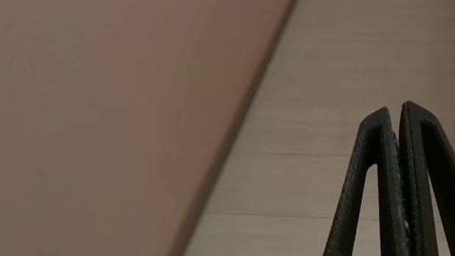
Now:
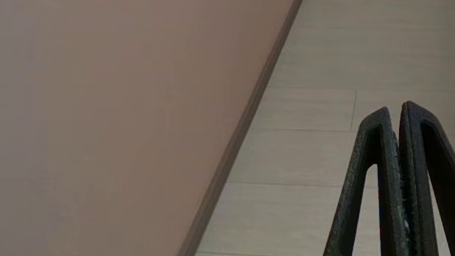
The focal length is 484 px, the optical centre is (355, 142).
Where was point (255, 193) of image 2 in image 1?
[235, 225]
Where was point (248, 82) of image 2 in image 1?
[231, 103]
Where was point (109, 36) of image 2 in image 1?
[58, 71]
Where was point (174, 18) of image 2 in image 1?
[140, 43]
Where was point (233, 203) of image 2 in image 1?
[211, 236]
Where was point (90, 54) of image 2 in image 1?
[33, 93]
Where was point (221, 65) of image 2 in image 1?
[199, 89]
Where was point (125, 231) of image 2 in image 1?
out of view
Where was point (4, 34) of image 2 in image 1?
out of view
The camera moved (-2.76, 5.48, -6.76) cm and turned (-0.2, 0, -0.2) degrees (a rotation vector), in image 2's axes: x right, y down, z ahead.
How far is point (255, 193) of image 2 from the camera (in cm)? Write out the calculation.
Same point in image 1: (235, 225)
Lens distortion: small
Without the rotation = (235, 225) rotated by (0.2, 0, 0.2) degrees = (235, 223)
Disparity in y = 223 − 193 = 30 px
Pixels from centre = 223 − 142 = 81 px
Depth = (focal length × move down − pixels from centre × move ahead) ÷ disparity = (484 × 5.48 − 81 × (-6.76)) ÷ 30 = (2652.32 − (-547.56)) ÷ 30 = 3199.88 ÷ 30 = 106.7 cm
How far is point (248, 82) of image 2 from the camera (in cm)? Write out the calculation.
Same point in image 1: (231, 103)
Lens distortion: small
Without the rotation = (231, 103) rotated by (0.2, 0, 0.2) degrees = (231, 101)
Disparity in y = 101 − 82 = 19 px
Pixels from centre = 101 − 142 = -41 px
Depth = (focal length × move down − pixels from centre × move ahead) ÷ disparity = (484 × 5.48 − (-41) × (-6.76)) ÷ 19 = (2652.32 − 277.16) ÷ 19 = 2375.16 ÷ 19 = 125.0 cm
